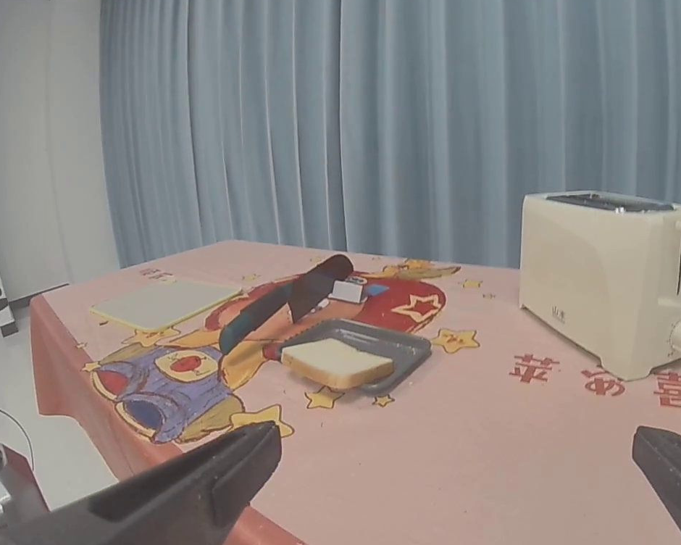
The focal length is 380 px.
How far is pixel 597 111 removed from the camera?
0.832 metres

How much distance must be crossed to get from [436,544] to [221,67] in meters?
2.119

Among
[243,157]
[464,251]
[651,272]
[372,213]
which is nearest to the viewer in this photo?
[651,272]

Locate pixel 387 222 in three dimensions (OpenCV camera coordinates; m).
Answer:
(0.169, -0.185, 1.399)

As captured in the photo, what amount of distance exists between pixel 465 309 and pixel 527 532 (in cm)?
34.9

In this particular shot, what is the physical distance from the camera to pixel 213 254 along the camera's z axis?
1.025m

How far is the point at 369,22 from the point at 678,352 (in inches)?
55.24

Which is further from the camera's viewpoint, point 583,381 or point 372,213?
point 372,213

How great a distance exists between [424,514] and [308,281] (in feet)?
1.199

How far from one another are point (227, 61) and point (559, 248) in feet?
6.349

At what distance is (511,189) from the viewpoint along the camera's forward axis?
1044mm

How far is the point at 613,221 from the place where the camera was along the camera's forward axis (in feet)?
0.931

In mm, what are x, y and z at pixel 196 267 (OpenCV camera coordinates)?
(-341, -10, 909)

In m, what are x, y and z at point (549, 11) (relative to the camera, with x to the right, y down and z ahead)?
(0.556, -0.769, 0.819)

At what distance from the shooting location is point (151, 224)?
9.316 ft

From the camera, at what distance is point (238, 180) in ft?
6.370

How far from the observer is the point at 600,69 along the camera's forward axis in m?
0.791

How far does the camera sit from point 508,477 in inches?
8.82

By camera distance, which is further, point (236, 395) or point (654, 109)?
point (654, 109)

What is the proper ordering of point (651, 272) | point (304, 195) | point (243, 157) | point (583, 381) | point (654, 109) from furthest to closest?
point (243, 157) → point (304, 195) → point (654, 109) → point (583, 381) → point (651, 272)

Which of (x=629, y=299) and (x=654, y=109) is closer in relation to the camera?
(x=629, y=299)

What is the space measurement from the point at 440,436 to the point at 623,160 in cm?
97.2

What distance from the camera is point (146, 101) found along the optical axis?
2.476 metres
